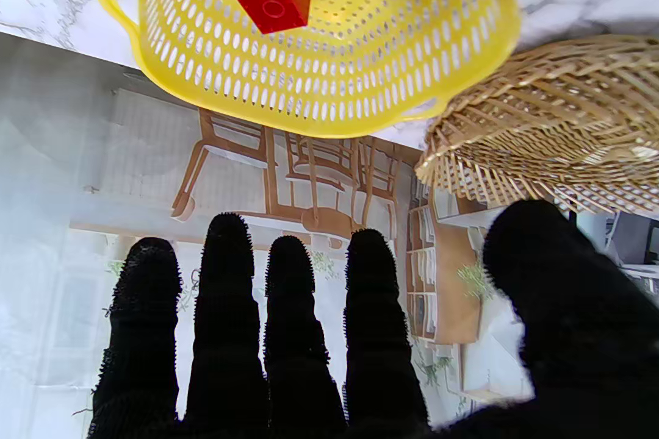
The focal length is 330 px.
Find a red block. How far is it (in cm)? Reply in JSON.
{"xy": [288, 19], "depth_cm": 19.6}
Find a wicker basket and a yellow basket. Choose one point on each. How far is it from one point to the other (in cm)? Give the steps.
Wicker basket: pixel (589, 138), depth ≈ 33.6 cm
Yellow basket: pixel (367, 71), depth ≈ 23.2 cm
Gap in the image plane ≈ 24.9 cm
Depth gap = 33.6 - 23.2 = 10.4 cm
Total distance = √(gap in the image plane² + depth gap²) = √(24.9² + 10.4²) = 27.0 cm
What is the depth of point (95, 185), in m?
0.506
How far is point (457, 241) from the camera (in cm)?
102.7
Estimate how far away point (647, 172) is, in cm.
34.5
